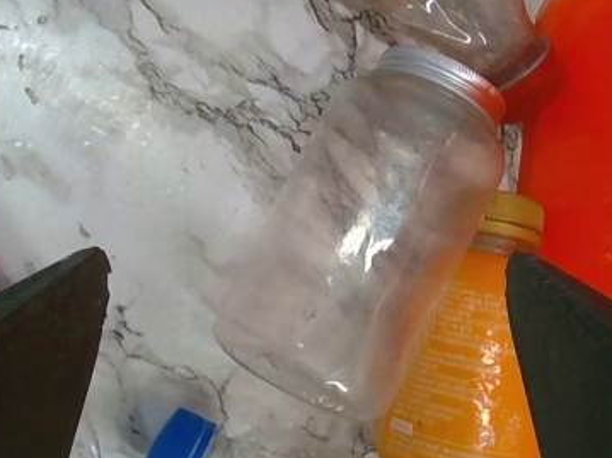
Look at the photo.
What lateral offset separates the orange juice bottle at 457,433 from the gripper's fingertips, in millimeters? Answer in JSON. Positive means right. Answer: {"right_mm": 51}
